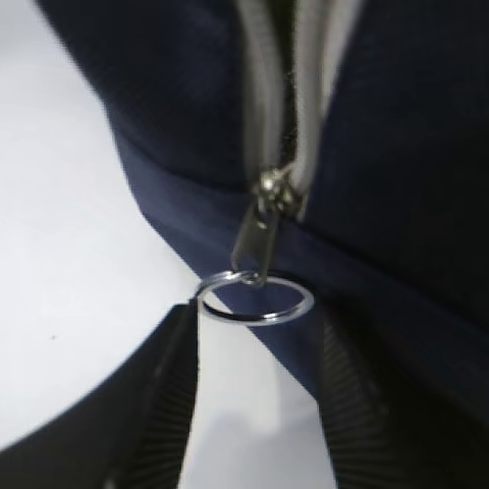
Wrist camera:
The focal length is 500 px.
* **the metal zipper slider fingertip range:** 4.2 centimetres
